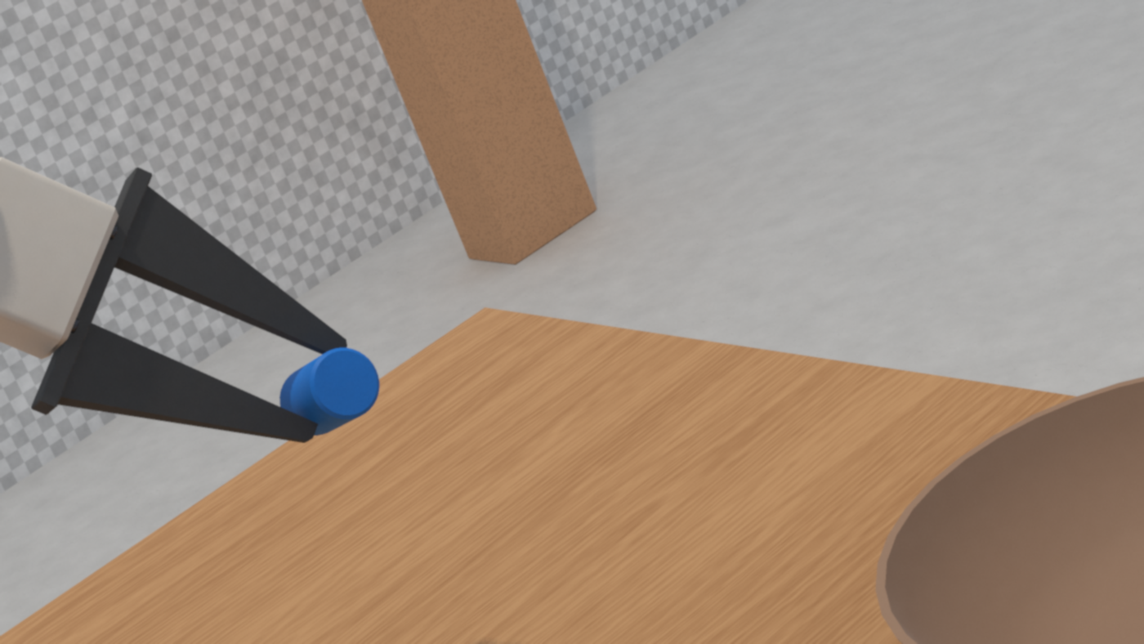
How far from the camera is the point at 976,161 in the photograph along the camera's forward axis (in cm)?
355.5

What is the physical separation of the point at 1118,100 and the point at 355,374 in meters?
2.959

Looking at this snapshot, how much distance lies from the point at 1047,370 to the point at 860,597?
2143 mm

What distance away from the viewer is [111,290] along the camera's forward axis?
3878 millimetres

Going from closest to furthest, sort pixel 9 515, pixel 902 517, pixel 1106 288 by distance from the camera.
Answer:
pixel 902 517, pixel 1106 288, pixel 9 515

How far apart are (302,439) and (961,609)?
227 millimetres

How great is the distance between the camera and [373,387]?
0.777 m

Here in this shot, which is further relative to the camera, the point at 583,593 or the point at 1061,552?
the point at 583,593

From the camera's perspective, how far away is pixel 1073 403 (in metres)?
0.754

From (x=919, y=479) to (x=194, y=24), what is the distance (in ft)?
10.636

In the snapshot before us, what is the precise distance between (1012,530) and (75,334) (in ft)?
1.014

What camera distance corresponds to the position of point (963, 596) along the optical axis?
72.1 cm

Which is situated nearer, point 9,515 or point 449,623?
point 449,623

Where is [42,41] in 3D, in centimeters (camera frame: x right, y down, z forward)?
(-85.9, -45.6, 376.6)

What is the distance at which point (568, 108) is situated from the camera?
4476 mm

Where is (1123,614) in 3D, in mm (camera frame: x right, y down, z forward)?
(170, 90, 715)

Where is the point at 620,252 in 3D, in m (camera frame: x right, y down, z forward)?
(0.079, -0.112, 3.747)

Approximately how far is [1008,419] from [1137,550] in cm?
12.7

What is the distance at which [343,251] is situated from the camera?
4169 millimetres

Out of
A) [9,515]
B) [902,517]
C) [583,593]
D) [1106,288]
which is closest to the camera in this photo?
[902,517]

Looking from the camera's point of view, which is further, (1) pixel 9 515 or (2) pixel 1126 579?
(1) pixel 9 515

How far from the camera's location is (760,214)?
3.678 metres

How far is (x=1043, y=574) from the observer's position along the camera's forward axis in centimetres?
73.5
